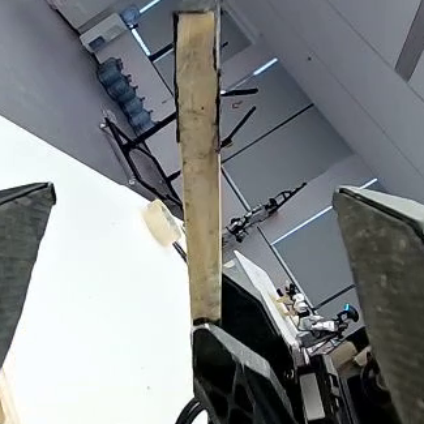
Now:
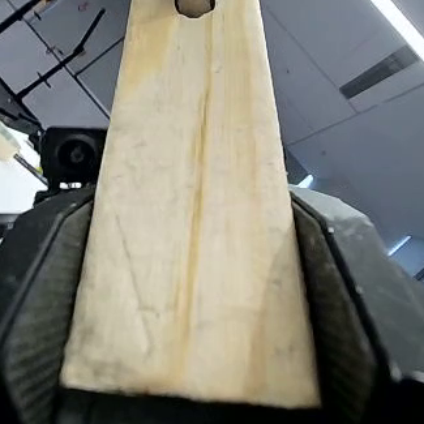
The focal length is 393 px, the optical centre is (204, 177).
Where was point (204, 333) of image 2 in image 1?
out of view
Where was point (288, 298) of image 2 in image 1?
out of view
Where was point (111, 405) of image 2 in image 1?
moved
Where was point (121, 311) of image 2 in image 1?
out of view
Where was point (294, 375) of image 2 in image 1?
out of view
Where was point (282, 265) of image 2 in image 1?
out of view
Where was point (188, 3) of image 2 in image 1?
moved
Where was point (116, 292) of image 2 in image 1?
out of view
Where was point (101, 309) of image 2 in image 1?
out of view
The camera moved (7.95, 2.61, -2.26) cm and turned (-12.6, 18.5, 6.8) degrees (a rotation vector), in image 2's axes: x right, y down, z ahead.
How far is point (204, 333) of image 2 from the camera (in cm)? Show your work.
In image 1: out of view, so can't triangulate
Estimated depth ≈ 6.6 cm
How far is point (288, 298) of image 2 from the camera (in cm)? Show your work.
In image 1: out of view, so can't triangulate
Estimated depth ≈ 6.9 cm
